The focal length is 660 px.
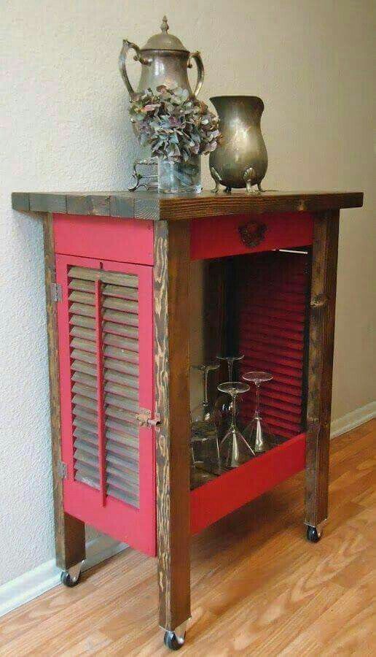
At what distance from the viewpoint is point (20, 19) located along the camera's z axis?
4.76 feet

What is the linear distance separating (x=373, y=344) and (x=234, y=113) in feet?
5.33

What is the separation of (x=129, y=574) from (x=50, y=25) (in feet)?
4.51

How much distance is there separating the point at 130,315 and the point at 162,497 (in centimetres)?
39

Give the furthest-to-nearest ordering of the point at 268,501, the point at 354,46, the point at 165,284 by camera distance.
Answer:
the point at 354,46
the point at 268,501
the point at 165,284

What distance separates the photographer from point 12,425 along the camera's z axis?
1.58m

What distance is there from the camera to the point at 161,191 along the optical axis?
1.52 meters

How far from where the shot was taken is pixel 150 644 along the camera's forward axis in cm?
148

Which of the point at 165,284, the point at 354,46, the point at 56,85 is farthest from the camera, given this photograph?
the point at 354,46

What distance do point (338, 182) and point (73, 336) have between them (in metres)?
1.50

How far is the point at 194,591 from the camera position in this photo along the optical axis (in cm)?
167

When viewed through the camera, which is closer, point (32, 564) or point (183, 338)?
point (183, 338)

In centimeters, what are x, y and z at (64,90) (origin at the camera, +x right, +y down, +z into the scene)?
(-29, -56, 157)

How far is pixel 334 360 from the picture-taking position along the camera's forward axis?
8.91ft

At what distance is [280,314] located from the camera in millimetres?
1957

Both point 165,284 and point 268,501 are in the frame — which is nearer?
point 165,284

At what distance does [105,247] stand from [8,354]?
369 mm

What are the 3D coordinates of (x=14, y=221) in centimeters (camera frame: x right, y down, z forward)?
(-39, -24, 151)

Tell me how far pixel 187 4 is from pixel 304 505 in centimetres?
153

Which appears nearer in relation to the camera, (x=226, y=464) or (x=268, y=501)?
(x=226, y=464)

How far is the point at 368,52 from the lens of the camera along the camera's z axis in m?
2.67

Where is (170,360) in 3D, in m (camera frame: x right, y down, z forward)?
(-0.03, 0.07, 1.33)

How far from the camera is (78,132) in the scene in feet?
5.30
